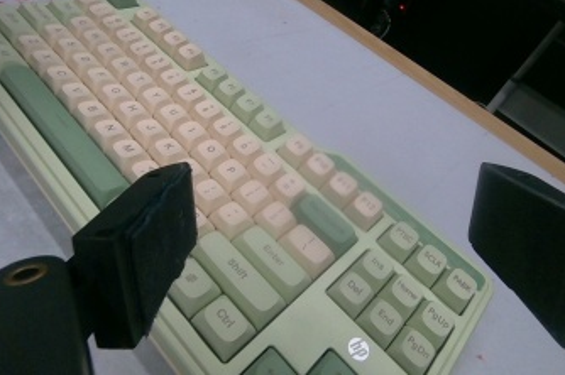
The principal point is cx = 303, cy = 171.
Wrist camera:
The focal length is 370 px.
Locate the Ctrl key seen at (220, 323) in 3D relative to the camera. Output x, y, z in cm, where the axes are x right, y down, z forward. -3.4, 6.3, 15.1
